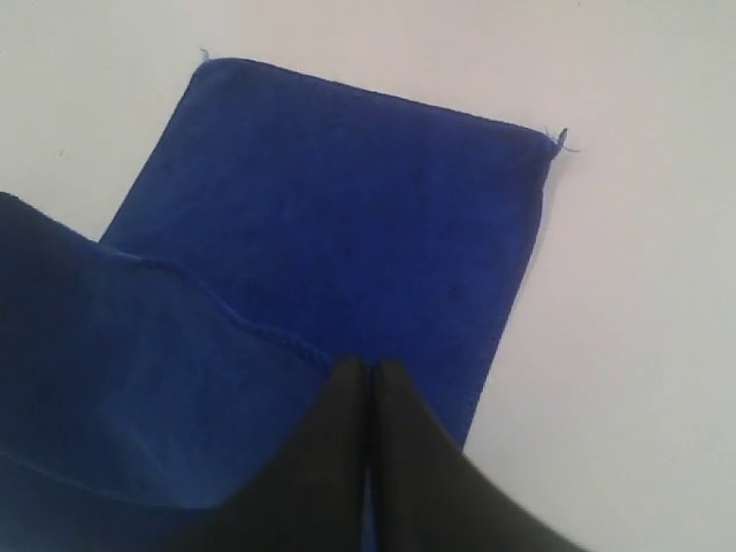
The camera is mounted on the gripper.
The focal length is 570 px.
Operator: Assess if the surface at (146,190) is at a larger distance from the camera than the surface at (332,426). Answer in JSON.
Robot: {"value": true}
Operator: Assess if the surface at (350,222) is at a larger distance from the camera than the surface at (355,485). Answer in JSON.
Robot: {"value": true}
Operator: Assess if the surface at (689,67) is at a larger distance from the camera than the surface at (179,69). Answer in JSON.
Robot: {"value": false}
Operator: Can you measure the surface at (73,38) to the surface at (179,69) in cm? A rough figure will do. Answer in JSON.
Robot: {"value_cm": 12}
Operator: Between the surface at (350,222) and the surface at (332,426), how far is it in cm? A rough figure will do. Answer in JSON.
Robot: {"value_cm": 28}
